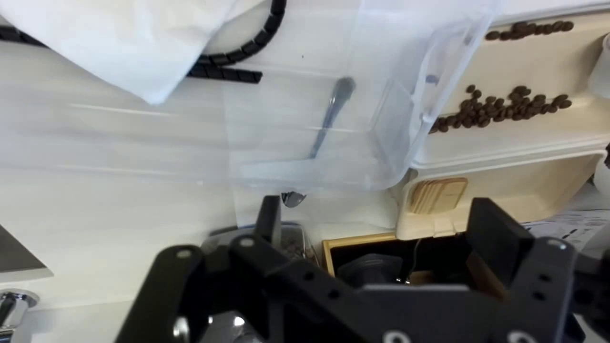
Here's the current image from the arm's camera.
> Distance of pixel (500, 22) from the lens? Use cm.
roughly 29.7 cm
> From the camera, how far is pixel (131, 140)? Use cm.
roughly 34.7 cm
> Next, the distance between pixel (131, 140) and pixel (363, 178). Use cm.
roughly 23.4 cm
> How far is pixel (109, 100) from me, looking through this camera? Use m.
roughly 0.313 m
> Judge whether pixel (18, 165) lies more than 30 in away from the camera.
no
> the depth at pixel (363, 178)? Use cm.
roughly 26.5 cm
